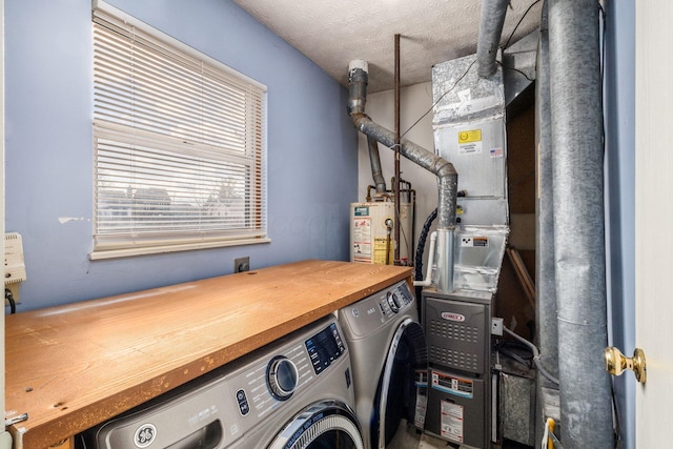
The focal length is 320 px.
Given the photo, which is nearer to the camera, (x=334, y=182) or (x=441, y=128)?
(x=441, y=128)

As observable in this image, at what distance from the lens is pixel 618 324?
928 mm

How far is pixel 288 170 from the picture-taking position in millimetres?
2195

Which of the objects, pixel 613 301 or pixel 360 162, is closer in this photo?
pixel 613 301

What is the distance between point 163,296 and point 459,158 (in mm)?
1893

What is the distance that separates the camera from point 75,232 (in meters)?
1.16

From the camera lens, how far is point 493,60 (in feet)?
6.21

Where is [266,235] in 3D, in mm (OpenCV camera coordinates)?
(-443, 67, 2008)

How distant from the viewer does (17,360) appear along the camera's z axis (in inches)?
26.2

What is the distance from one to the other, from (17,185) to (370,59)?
7.44 ft

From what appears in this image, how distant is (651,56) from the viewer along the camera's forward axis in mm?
497

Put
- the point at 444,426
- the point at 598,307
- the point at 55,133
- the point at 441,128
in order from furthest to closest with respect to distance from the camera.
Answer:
1. the point at 441,128
2. the point at 444,426
3. the point at 55,133
4. the point at 598,307

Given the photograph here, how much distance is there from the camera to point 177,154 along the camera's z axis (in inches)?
59.5

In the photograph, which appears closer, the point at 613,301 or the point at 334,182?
the point at 613,301

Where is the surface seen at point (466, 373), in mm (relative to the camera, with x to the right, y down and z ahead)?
(733, 843, 1790)

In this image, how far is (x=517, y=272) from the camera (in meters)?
2.45

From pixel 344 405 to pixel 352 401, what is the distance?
99 mm

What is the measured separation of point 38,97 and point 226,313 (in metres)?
0.96

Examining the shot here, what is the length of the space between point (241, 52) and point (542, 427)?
248 centimetres

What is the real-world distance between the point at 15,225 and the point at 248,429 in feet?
3.28

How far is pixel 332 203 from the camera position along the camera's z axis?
2.69 metres

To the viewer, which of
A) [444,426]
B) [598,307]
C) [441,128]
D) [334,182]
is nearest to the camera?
[598,307]

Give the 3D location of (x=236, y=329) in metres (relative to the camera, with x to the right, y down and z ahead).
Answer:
(-0.26, 0.27, 0.83)
